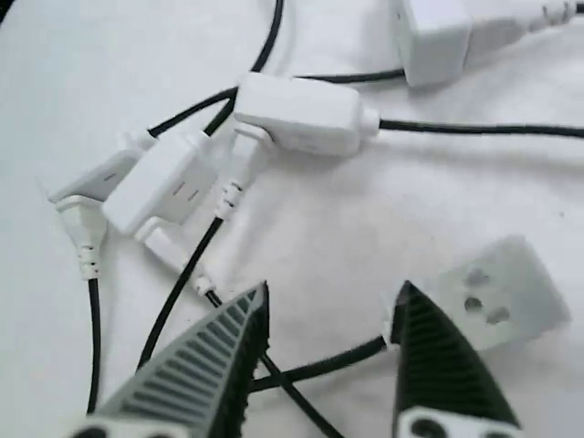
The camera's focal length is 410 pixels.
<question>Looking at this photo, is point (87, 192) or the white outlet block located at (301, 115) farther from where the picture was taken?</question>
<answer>Point (87, 192).</answer>
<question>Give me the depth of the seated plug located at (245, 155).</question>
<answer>15.4 cm.</answer>
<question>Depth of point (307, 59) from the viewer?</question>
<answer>16.0 cm.</answer>
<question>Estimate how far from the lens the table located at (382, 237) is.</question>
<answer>14.7 cm.</answer>
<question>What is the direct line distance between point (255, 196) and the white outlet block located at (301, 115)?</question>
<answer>3.7 cm.</answer>
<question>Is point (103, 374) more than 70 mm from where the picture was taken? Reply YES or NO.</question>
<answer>YES.</answer>
